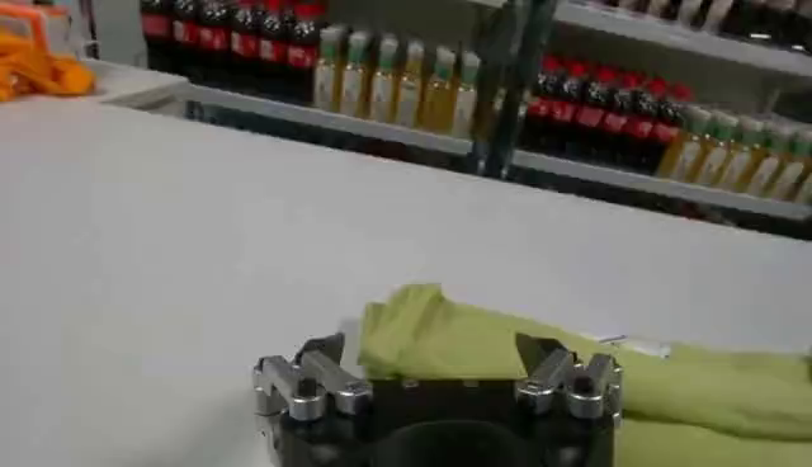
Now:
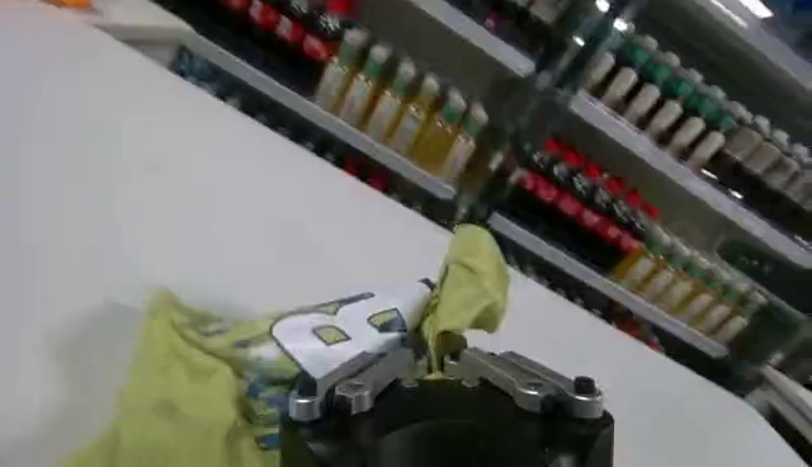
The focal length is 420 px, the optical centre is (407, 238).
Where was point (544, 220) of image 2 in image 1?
[569, 139]
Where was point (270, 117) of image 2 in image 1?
[285, 133]
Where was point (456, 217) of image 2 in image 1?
[478, 167]
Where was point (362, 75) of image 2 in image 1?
[348, 65]
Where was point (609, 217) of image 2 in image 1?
[636, 114]
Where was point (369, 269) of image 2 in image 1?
[391, 224]
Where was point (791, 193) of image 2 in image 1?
out of view
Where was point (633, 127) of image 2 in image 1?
[632, 13]
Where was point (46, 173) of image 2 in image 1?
[103, 222]
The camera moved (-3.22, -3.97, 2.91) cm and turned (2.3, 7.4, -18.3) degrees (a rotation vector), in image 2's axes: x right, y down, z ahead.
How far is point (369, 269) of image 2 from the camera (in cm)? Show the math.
Same point in image 1: (391, 224)
Lens distortion: small
Without the rotation = (391, 224) rotated by (-2.3, -7.4, 18.3) degrees = (340, 227)
Parallax in y = 227 - 269 = -42 px
Pixels from centre = 227 - 238 = -11 px
Depth = (focal length * move down - pixels from centre * move ahead) / parallax = (420 * (-3.97) - (-11) * 2.91) / (-42) = (-1667.4 - (-32.01)) / (-42) = -1635.39 / (-42) = 38.9 cm
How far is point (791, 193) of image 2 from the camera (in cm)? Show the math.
Same point in image 1: out of view, so can't triangulate
Depth by eye: about 113.3 cm
